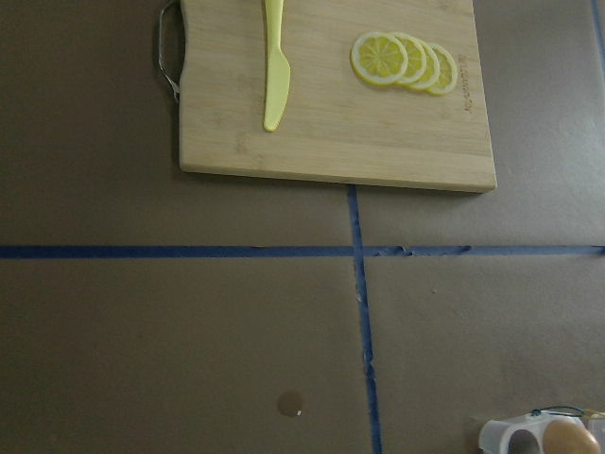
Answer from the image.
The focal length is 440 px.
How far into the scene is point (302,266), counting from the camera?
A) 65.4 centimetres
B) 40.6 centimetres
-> B)
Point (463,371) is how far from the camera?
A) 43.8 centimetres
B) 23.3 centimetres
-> A)
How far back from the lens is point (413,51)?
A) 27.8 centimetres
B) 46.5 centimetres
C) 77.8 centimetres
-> B)
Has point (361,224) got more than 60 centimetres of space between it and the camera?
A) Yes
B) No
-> B)
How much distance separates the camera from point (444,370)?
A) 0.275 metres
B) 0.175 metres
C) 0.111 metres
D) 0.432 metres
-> D)
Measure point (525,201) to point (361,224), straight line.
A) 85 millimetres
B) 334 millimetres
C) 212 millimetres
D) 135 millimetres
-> C)
